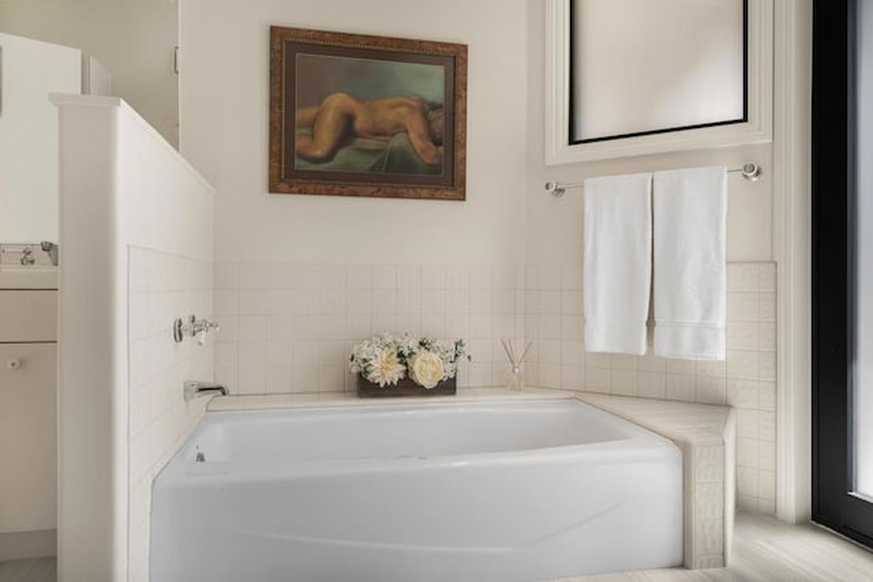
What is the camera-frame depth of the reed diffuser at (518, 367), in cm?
259.2
